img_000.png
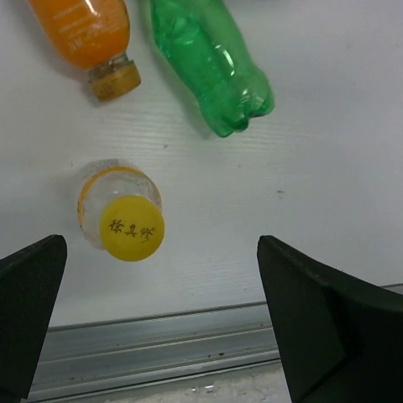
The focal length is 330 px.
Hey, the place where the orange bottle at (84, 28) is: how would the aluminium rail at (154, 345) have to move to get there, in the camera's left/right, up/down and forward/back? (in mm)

left: 42 millimeters, up: 259 millimeters and back: 102 millimeters

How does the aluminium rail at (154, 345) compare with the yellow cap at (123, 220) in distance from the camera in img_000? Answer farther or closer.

farther

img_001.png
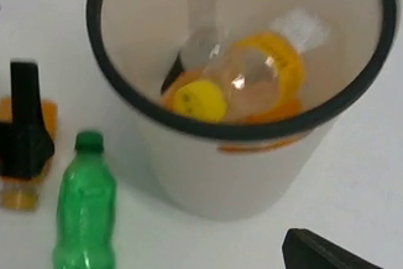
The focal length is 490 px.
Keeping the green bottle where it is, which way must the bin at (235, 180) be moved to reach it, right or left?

left

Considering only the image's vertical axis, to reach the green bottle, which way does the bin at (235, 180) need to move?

down

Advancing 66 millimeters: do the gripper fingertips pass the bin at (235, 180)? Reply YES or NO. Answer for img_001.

NO

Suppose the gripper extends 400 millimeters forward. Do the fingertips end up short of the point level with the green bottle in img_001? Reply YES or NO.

NO

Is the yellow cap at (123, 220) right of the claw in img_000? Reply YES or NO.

NO

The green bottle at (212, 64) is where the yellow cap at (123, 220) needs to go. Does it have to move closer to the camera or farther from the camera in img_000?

farther

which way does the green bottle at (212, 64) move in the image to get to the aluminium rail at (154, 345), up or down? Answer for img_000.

down

